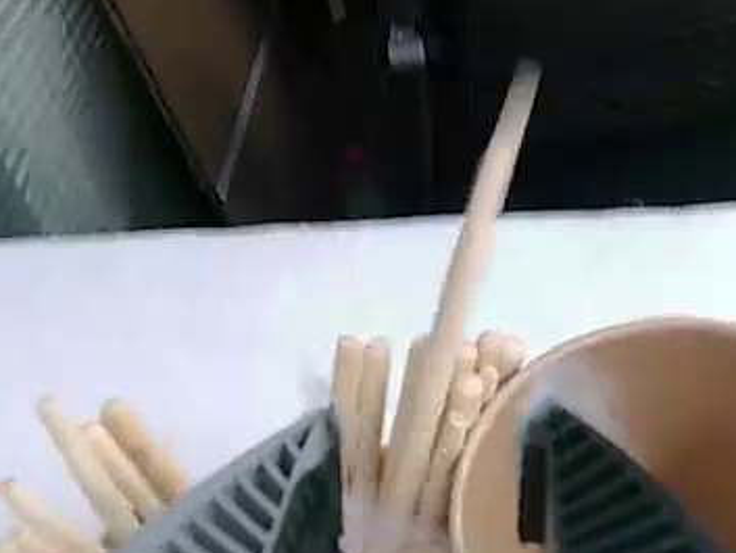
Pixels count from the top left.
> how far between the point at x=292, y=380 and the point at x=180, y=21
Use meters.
0.858 meters
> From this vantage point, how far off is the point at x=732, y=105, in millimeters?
656 millimeters
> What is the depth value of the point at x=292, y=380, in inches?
15.3 inches
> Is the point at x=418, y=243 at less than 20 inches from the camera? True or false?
True
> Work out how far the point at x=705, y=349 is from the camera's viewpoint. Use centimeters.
17.9 centimeters
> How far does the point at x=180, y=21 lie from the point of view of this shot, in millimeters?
1145 millimeters
